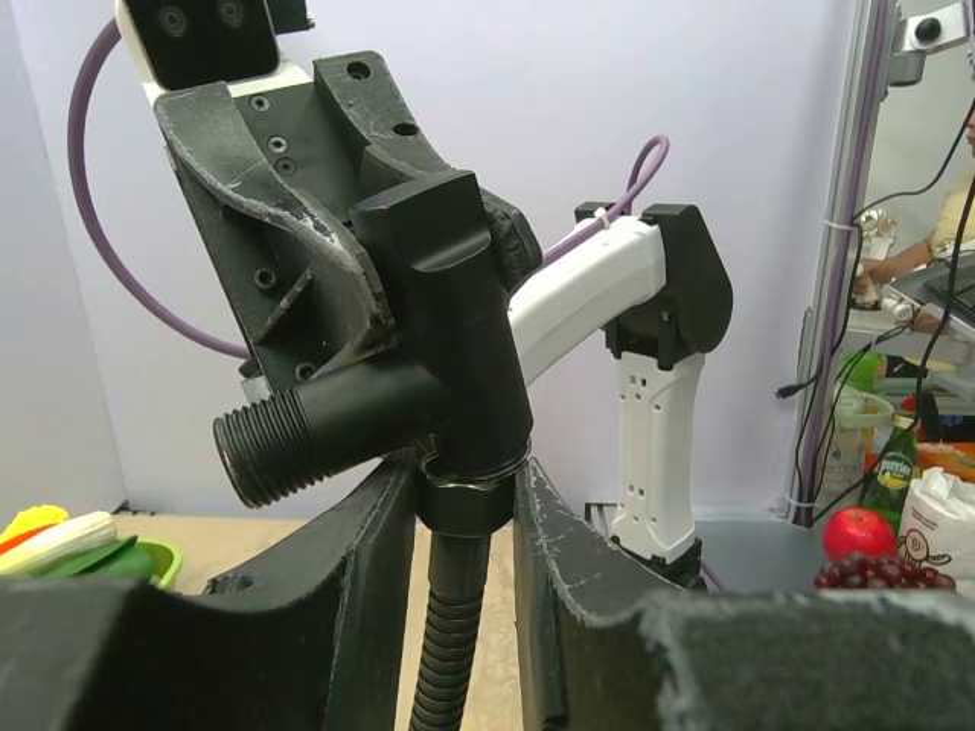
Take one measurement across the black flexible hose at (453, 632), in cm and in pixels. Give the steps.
Physical span ≈ 1.3 cm
Edges: (425, 629), (478, 635)
Span in pixels = √((478 - 425)² + (635 - 629)²) = 53 px
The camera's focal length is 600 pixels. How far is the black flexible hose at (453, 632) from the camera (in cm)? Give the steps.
Depth = focal length × physical span / span in pixels = 600 × 1.3 / 53 = 14.7 cm
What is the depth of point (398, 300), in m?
0.110
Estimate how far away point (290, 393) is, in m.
0.111
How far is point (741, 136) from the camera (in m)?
0.715
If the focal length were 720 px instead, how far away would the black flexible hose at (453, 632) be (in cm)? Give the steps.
Depth = focal length × physical span / span in pixels = 720 × 1.3 / 53 = 17.7 cm
